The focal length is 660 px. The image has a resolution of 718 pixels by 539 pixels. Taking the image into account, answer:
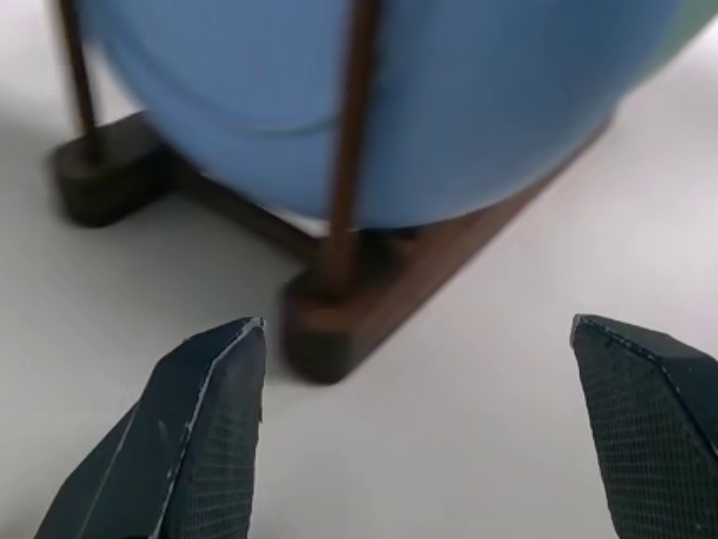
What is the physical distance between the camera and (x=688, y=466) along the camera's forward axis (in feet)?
0.22

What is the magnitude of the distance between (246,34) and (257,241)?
0.08 meters

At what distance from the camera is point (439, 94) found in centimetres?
12.0

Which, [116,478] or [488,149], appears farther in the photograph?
[488,149]

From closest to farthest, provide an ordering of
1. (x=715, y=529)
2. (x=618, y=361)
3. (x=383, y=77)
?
(x=715, y=529), (x=618, y=361), (x=383, y=77)

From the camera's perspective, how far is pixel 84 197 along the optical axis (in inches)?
7.53

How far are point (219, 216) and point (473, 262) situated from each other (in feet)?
0.27

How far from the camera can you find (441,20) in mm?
111

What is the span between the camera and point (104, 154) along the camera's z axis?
0.635 ft

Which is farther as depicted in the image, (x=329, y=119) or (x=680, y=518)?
(x=329, y=119)

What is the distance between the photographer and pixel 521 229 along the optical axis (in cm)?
22.7

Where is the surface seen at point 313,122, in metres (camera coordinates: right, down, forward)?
(-0.009, -0.031, 0.137)

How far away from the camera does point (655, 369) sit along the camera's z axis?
0.08m

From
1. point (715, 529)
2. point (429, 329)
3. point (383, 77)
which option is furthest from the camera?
point (429, 329)

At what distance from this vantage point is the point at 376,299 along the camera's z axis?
16.3cm

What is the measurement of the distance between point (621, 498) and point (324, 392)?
9.0 cm

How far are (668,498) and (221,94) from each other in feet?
0.40

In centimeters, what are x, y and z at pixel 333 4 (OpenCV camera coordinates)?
(-0.5, -4.8, 12.0)

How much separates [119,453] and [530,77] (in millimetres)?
90

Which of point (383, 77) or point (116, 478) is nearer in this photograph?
point (116, 478)

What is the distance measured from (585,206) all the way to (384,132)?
0.14 m

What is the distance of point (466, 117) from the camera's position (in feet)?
0.40

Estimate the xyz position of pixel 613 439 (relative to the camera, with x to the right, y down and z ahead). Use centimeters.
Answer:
(3.5, 2.4, 9.0)
